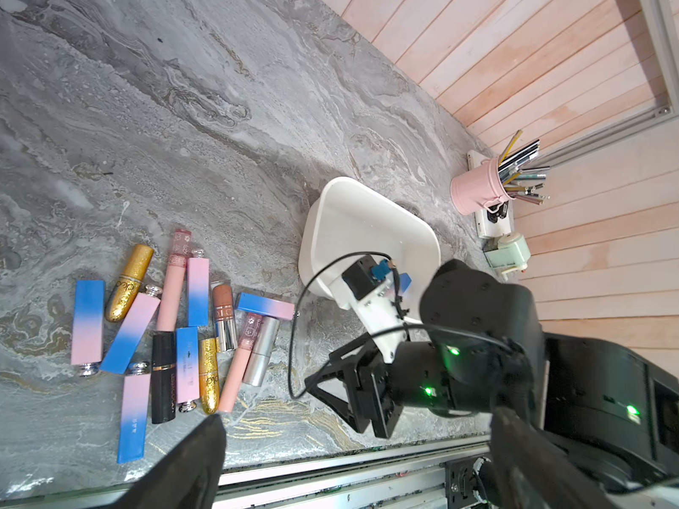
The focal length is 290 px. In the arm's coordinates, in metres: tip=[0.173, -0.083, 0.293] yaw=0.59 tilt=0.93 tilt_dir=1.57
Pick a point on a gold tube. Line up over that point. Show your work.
Gold tube: pixel (126, 289)
Going straight down, the gripper lands at: (208, 367)
Offset right in the picture ≈ -0.080 m
Offset up in the picture ≈ 0.071 m
Picture right, in the arm's axes = (cos(yaw), sin(yaw)) = (cos(0.59), sin(0.59)) = (0.831, 0.556)
Picture up, in the arm's axes = (-sin(yaw), cos(yaw)) = (-0.556, 0.831)
Move = offset right × picture right + offset up × picture up = -0.080 × (0.831, 0.556) + 0.071 × (-0.556, 0.831) = (-0.106, 0.015) m
New position = tip + move = (0.173, -0.083) + (-0.106, 0.015) = (0.067, -0.068) m
Distance to move = √((-0.106)² + 0.015²) = 0.107 m
Lined up to begin with (within 0.02 m)? 0.107 ≥ 0.02, so no
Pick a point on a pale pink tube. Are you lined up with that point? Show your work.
Pale pink tube: pixel (253, 319)
Going straight down, the gripper lands at: (208, 367)
Offset right in the picture ≈ 0.045 m
Offset up in the picture ≈ 0.049 m
Picture right, in the arm's axes = (cos(yaw), sin(yaw)) = (cos(0.59), sin(0.59)) = (0.831, 0.556)
Picture up, in the arm's axes = (-sin(yaw), cos(yaw)) = (-0.556, 0.831)
Move = offset right × picture right + offset up × picture up = 0.045 × (0.831, 0.556) + 0.049 × (-0.556, 0.831) = (0.010, 0.066) m
New position = tip + move = (0.173, -0.083) + (0.010, 0.066) = (0.183, -0.017) m
Distance to move = √(0.010² + 0.066²) = 0.067 m
Lined up (within 0.02 m)? 0.067 ≥ 0.02, so no
